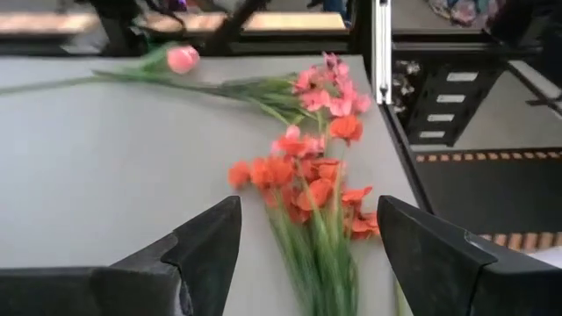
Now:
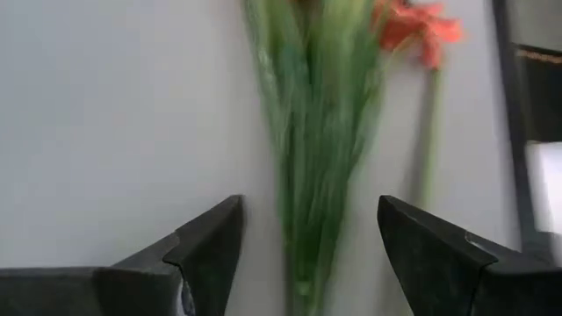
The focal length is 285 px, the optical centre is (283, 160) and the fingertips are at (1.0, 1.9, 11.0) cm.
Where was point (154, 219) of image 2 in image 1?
out of view
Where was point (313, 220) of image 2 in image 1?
out of view
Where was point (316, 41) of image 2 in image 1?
[318, 253]
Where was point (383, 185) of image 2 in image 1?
out of view
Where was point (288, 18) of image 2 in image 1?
[301, 240]
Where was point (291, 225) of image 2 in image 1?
out of view
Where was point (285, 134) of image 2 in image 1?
[313, 309]
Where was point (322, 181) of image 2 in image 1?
out of view
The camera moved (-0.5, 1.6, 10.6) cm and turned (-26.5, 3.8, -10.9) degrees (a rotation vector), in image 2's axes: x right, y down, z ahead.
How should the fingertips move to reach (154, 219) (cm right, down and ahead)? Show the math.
Same point in image 1: out of view, so can't triangulate
Depth ≈ 10.7 cm
Right of the camera = (x − centre x) × depth ÷ focal length = (154 − 283) × 10.7 ÷ 285 = -4.8 cm
Down from the camera = (y − centre y) × depth ÷ focal length = (219 − 160) × 10.7 ÷ 285 = 2.2 cm
From the fingertips = (right, down, depth) − fingertips = (-4.8, 2.2, 10.7) − (1.0, 1.9, 11.0) = (-5.8, 0.3, -0.3) cm
Between the fingers? no
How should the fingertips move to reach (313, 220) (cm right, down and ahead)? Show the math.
Same point in image 1: out of view, so can't triangulate
Depth ≈ 10.8 cm
Right of the camera = (x − centre x) × depth ÷ focal length = (313 − 283) × 10.8 ÷ 285 = 1.1 cm
Down from the camera = (y − centre y) × depth ÷ focal length = (220 − 160) × 10.8 ÷ 285 = 2.3 cm
From the fingertips = (right, down, depth) − fingertips = (1.1, 2.3, 10.8) − (1.0, 1.9, 11.0) = (0.1, 0.4, -0.2) cm
Between the fingers? yes
